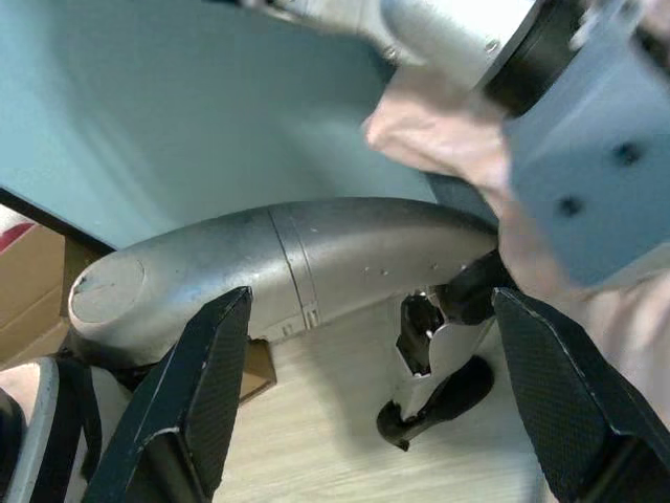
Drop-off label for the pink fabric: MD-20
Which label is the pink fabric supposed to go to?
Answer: The pink fabric should go to MD-20.
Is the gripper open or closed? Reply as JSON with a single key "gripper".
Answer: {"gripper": "open"}
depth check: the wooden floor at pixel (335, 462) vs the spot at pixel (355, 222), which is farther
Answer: the wooden floor at pixel (335, 462)
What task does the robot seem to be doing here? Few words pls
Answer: Possibly handling pink fabric
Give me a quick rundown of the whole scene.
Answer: Two dark gripper fingers reach in from the bottom of the frame, with a rounded silver-grey body and a black-and-white part beyond them over a pale floor. Light pink fabric hangs on the right, next to a blurry blue-grey plate with dark holes and a metallic arm-like part. A pale blue surface fills the upper left, and there's some brown cardboard at the left edge.
